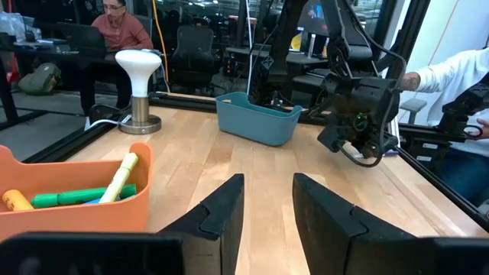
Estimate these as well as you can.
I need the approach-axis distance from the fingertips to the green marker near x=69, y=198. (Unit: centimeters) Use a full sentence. In the pointing direction, the distance still to close between the jaws and the green marker near x=69, y=198 is 19cm.
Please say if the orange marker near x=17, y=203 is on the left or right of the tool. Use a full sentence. The lateral correction needed for the orange marker near x=17, y=203 is to the left.
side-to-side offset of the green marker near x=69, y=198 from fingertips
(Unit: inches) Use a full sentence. I need to move sideways to line up with the green marker near x=69, y=198, and the move is 10in left.
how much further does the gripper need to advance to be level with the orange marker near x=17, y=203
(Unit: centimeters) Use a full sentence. To be level with the orange marker near x=17, y=203, the gripper must still advance 16cm.
